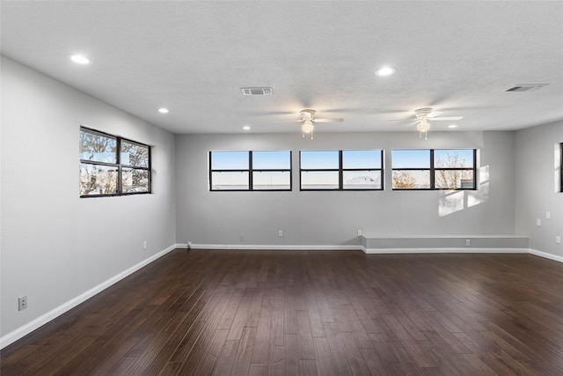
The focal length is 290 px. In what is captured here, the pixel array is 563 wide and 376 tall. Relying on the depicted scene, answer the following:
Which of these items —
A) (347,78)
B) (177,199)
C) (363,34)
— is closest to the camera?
(363,34)

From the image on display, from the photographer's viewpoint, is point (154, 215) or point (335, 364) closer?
point (335, 364)

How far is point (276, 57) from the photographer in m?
2.59

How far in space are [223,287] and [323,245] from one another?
292 cm

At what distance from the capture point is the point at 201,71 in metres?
2.92

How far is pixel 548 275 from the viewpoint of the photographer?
14.8 feet

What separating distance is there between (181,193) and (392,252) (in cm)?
467

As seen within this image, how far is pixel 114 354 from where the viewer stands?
241 centimetres

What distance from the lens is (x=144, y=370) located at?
2.20 metres

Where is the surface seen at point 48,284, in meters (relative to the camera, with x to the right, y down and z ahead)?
(-2.40, 1.00, 3.04)

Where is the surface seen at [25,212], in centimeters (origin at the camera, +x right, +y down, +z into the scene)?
(-241, 23, 278)

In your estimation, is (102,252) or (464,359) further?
(102,252)

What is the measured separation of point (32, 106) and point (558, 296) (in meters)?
6.28

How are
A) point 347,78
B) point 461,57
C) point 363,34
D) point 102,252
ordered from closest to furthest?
point 363,34, point 461,57, point 347,78, point 102,252

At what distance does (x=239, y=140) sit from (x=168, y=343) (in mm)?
4542

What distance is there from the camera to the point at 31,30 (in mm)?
2139

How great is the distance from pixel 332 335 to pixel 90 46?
3.23 meters

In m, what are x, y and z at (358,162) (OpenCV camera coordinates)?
(1.70, -0.56, 6.51)

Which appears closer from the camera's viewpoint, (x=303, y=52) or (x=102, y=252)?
(x=303, y=52)

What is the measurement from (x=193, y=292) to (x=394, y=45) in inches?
140

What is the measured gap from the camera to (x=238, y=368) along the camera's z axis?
2211mm

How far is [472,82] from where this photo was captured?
3.23 metres

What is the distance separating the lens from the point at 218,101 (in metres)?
3.97
